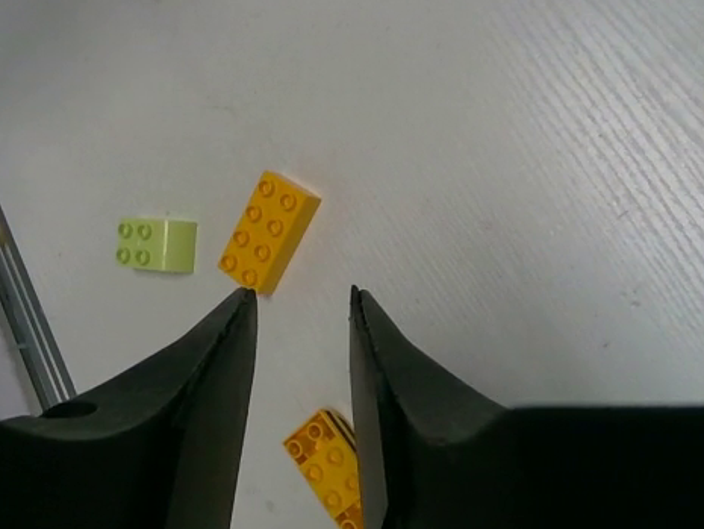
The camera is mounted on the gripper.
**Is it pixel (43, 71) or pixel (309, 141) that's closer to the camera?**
pixel (309, 141)

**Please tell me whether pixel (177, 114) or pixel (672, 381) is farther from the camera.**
pixel (177, 114)

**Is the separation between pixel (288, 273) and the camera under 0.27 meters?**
no

